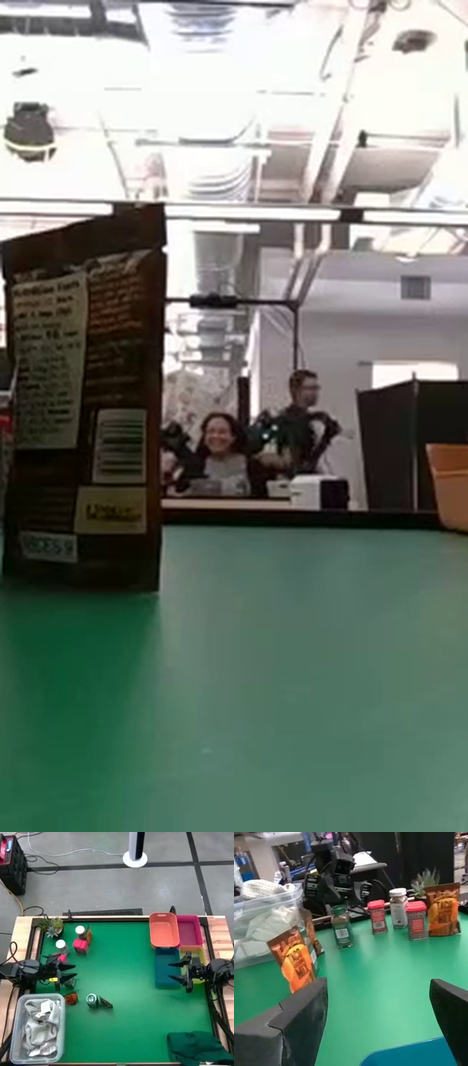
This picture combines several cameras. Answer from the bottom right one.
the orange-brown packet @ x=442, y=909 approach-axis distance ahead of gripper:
0.40 m
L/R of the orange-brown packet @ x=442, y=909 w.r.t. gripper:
Right
